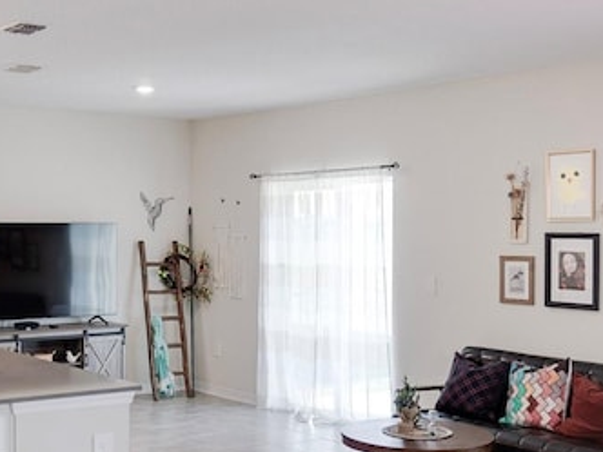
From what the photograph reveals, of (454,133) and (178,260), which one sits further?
(178,260)

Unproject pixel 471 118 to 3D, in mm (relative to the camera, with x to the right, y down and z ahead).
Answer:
(1160, -736, 6810)

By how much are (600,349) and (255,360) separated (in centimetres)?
345

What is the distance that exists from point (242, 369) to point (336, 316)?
4.59 feet

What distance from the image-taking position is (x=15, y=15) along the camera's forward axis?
15.2 feet

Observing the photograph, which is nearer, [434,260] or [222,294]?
[434,260]

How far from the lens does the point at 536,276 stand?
6.38 meters

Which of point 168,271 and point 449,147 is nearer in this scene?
point 449,147

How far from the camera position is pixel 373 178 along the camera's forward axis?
7516 mm

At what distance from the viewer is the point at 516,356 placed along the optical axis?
6307 mm

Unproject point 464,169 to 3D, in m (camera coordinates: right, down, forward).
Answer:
(1.12, -0.39, 6.86)

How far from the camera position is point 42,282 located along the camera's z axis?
8.04m

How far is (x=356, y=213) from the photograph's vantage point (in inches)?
301

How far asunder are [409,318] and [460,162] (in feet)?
4.03

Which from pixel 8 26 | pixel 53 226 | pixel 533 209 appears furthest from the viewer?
pixel 53 226

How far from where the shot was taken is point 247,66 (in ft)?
20.1

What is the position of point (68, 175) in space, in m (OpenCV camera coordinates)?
(-2.07, -0.45, 8.46)

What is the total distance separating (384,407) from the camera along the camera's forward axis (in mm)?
7480

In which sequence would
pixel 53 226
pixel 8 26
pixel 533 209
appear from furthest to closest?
pixel 53 226 → pixel 533 209 → pixel 8 26

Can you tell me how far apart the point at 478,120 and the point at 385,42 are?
1.55 metres

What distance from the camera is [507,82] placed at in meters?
6.58

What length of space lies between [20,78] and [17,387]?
3.29 metres

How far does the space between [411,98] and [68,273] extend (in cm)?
326
